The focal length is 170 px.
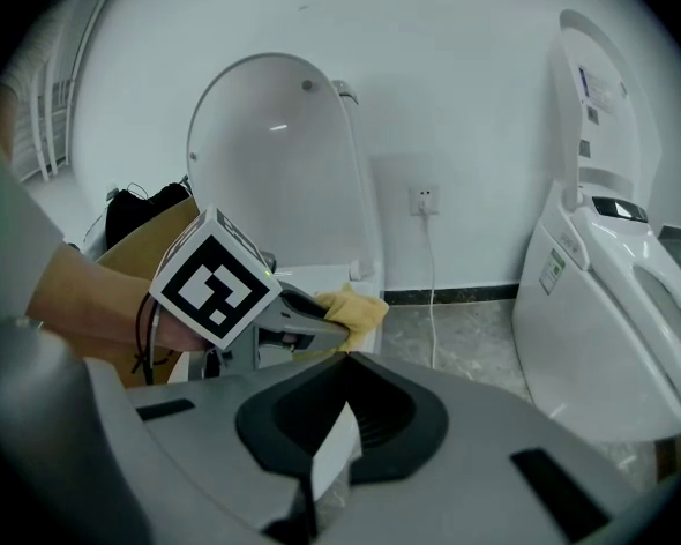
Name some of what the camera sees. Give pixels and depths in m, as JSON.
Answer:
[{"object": "cloth", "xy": [357, 306], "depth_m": 0.207}, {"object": "wall socket", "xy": [426, 198], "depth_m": 0.430}]

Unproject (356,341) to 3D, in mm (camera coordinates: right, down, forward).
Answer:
(20, 89, 217)

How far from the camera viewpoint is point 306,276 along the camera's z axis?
32.8cm

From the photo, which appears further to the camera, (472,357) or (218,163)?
(472,357)

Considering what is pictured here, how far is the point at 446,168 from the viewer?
370 millimetres

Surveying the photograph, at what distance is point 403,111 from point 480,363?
77.3 centimetres

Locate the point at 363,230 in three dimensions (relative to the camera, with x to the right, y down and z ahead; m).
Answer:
(0.035, -0.066, 0.265)

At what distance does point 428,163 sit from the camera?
0.375 meters

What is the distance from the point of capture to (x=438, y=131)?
0.318 meters

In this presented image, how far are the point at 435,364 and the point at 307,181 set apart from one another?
62.9 centimetres

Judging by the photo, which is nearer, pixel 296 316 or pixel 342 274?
pixel 296 316

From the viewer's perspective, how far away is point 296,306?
0.674ft

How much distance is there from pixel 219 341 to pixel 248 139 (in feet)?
0.954

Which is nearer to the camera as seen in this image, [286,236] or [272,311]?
[272,311]

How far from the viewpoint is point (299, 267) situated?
0.346 meters

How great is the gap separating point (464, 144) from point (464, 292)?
0.526m

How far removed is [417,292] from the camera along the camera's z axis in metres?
0.650

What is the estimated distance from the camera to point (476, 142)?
30.4cm
